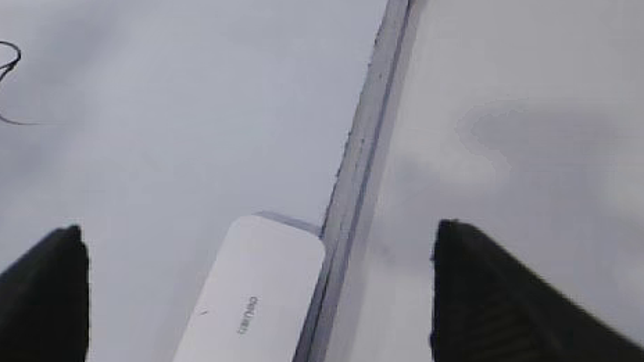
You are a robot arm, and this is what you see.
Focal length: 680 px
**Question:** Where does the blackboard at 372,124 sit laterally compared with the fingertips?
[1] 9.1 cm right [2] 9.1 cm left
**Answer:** 1

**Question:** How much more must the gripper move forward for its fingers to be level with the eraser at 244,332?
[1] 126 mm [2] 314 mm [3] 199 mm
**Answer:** 3

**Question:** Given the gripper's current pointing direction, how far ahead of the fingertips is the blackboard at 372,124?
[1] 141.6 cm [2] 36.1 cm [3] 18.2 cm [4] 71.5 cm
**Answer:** 2

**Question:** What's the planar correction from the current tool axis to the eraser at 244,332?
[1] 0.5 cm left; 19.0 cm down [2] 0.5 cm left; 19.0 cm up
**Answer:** 1

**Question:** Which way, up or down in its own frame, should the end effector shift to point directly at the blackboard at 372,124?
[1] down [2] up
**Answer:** 1

